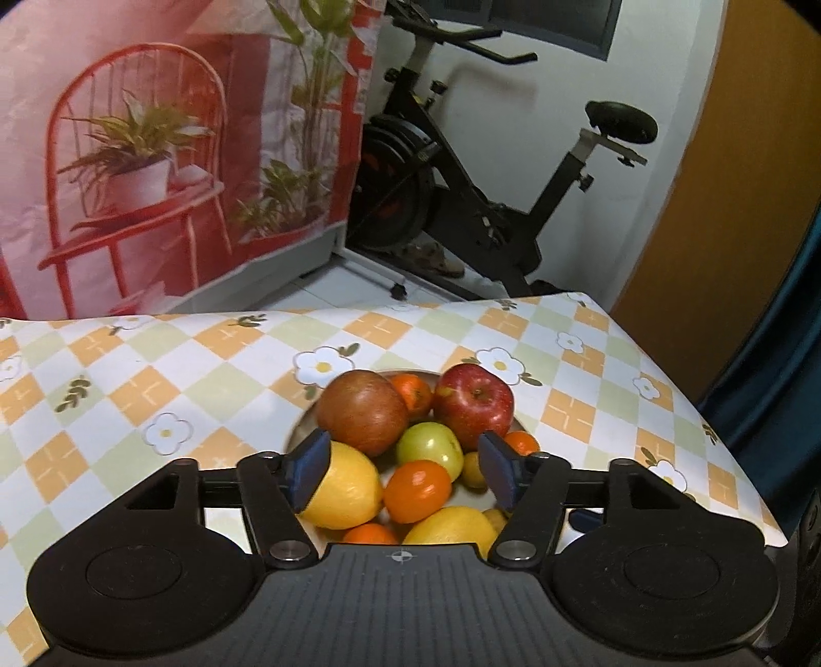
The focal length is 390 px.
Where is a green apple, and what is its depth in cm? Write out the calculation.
Position in the image: (429, 440)
Edges: (400, 438), (463, 458)
Apparent span = √((463 − 400)² + (458 − 438)²) = 66 px
Real span ≈ 4.6 cm
Depth = focal length × real span / apparent span = 390 × 4.6 / 66 = 27.2 cm
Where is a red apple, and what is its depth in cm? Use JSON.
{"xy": [471, 401], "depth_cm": 27.2}
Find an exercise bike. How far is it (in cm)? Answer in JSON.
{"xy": [397, 200], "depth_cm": 122.9}
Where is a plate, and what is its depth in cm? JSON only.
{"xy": [466, 496], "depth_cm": 27.1}
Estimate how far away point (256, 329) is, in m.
0.379
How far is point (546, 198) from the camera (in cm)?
98.0
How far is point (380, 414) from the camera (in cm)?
25.1
